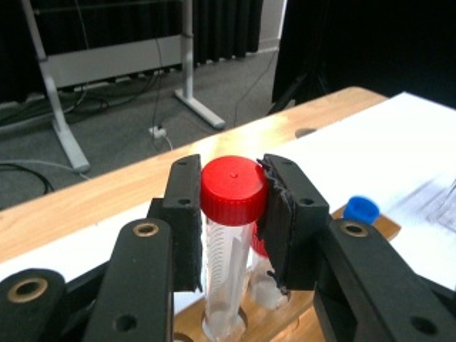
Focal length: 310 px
gripper aperture needed for the red cap at (x=232, y=178)? Answer: 1.7 cm
